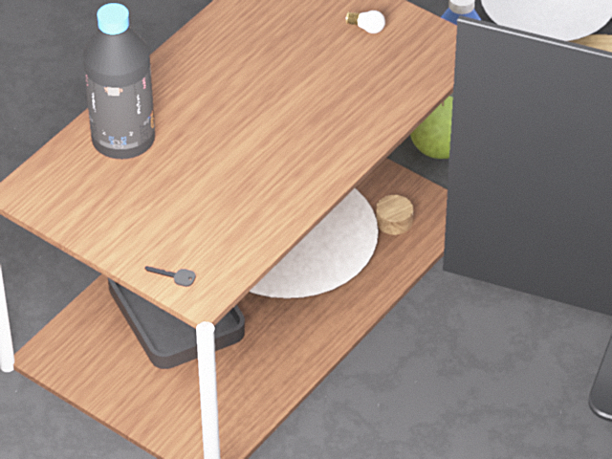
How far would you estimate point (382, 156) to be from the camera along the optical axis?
2430mm

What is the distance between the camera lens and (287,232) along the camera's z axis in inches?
92.81

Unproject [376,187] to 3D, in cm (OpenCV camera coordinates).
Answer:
(8.3, -4.9, 275.9)

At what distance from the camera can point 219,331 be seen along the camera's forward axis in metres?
2.60

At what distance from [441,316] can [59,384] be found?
43.3 cm

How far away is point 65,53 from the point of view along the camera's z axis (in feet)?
9.62

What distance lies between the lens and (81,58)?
9.594 ft

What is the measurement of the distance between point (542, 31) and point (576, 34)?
43mm

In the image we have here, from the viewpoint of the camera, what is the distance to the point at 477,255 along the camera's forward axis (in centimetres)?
254.0

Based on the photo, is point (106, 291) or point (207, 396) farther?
point (106, 291)

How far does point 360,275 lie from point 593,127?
0.42 metres

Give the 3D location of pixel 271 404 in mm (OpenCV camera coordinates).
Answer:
(-38, 190, 2538)

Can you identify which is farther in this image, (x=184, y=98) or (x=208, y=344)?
(x=184, y=98)

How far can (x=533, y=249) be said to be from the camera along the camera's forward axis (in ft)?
8.21

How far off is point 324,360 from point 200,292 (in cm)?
31.4

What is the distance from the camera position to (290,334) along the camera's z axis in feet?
8.55

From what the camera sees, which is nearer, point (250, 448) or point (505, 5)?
point (250, 448)

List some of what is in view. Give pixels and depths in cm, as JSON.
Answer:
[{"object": "cylinder", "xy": [394, 214], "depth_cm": 269.7}, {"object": "bottle", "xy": [119, 87], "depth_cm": 235.4}]
